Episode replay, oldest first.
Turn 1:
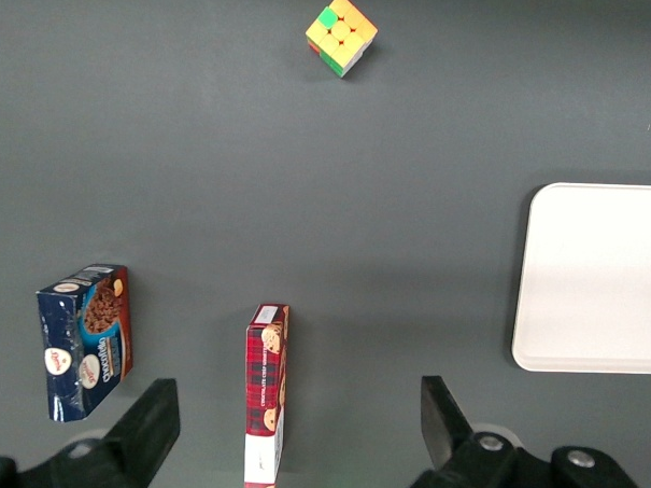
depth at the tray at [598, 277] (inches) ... 22.4
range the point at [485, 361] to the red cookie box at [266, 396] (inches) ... 12.4
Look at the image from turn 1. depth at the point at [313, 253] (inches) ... 22.2
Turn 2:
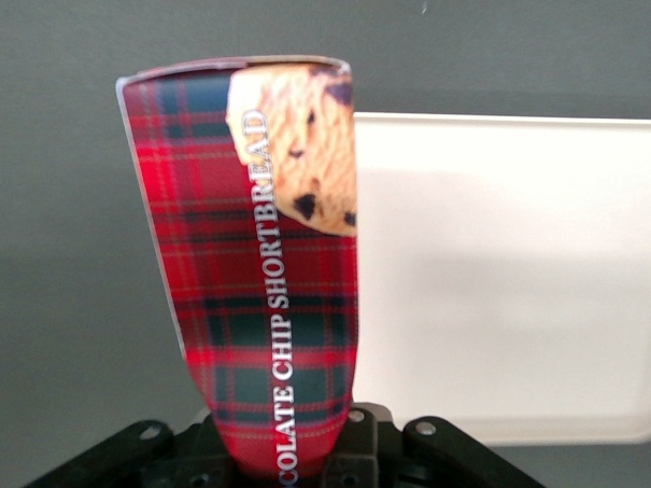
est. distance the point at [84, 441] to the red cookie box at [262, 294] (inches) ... 14.7
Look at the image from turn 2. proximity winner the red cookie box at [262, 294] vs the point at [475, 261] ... red cookie box at [262, 294]
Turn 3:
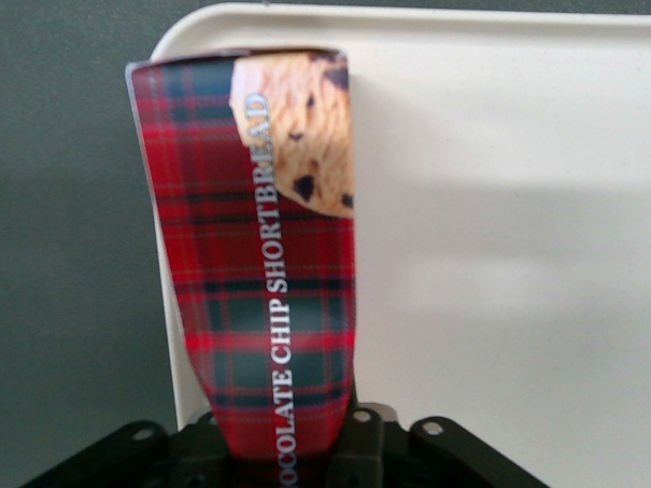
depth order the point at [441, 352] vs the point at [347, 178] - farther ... point at [441, 352]
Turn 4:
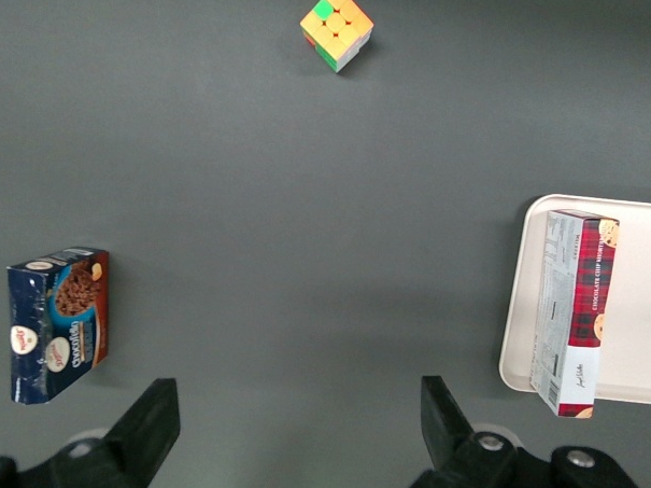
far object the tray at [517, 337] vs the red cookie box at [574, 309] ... tray
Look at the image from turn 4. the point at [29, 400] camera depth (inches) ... 18.2
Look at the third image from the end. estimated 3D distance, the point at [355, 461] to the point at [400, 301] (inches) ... 10.1
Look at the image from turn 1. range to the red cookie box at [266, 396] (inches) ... 20.0
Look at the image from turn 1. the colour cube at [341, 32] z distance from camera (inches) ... 18.1
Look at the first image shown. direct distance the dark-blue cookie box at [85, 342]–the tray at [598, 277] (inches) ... 26.3
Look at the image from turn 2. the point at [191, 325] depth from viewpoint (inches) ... 3.3
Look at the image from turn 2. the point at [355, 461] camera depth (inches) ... 3.5
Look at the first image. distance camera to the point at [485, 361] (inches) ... 23.5
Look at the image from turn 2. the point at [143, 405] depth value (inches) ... 13.9
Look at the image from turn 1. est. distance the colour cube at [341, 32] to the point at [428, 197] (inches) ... 8.9
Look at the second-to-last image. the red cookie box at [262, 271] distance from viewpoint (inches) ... 3.2
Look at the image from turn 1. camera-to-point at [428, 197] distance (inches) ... 21.7
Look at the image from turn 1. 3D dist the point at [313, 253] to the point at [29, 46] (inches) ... 17.0
